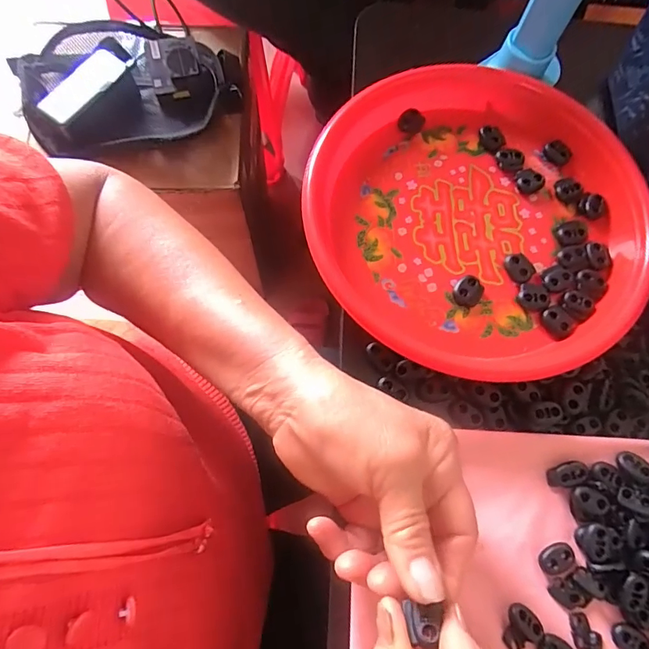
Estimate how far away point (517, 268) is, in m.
0.305
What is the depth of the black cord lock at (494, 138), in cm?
33.9
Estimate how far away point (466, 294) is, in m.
0.298
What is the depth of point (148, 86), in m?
0.601
